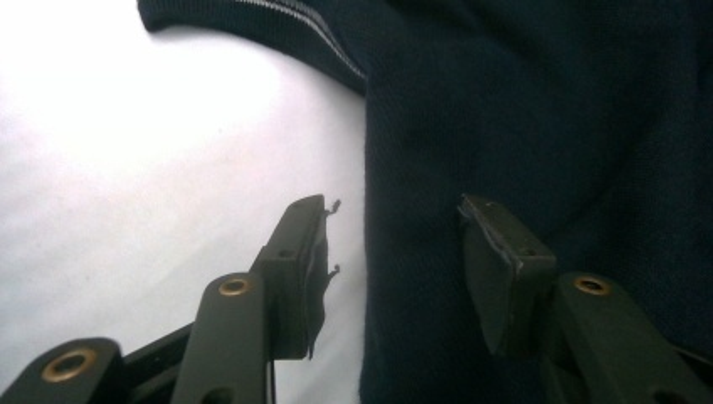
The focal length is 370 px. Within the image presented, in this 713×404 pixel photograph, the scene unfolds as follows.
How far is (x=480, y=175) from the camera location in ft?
0.44

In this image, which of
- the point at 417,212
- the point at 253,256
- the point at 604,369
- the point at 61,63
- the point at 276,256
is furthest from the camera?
the point at 61,63

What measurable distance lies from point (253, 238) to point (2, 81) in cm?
14.9

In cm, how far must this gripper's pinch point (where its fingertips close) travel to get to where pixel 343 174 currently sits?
5.2

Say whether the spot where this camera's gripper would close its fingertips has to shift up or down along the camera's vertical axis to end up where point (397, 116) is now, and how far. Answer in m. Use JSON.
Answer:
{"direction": "up", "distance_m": 0.035}

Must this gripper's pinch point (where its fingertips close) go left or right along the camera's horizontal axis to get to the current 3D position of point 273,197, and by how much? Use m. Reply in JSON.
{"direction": "left", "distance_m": 0.044}

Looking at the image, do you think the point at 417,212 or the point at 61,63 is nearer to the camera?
the point at 417,212

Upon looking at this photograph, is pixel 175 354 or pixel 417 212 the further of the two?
pixel 417 212

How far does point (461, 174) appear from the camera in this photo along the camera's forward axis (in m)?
0.13

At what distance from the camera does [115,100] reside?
171 millimetres

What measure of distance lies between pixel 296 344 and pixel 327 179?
0.299ft

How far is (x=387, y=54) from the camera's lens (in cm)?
13.4

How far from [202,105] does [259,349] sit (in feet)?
0.49

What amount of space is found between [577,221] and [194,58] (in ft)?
0.64

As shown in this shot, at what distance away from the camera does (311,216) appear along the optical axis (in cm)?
9.2

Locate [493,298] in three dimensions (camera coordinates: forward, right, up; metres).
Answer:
(0.081, 0.030, -0.021)

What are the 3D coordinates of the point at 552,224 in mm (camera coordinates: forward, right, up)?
(141, 76, -9)

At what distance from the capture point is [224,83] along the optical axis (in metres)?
0.18

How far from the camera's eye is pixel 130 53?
18.6cm

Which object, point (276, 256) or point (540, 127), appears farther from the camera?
point (540, 127)

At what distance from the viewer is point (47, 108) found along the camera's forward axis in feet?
0.55

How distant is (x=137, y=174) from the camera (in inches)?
6.02

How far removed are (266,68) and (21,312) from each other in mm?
141

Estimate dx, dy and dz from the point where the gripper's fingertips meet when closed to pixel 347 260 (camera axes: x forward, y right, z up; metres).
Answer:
(0.027, -0.013, -0.015)

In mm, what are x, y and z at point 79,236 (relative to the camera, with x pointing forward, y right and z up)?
(139, -106, -13)

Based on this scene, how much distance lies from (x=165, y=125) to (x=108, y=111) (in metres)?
0.03

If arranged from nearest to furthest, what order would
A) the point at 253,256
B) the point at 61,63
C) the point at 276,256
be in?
the point at 276,256
the point at 253,256
the point at 61,63
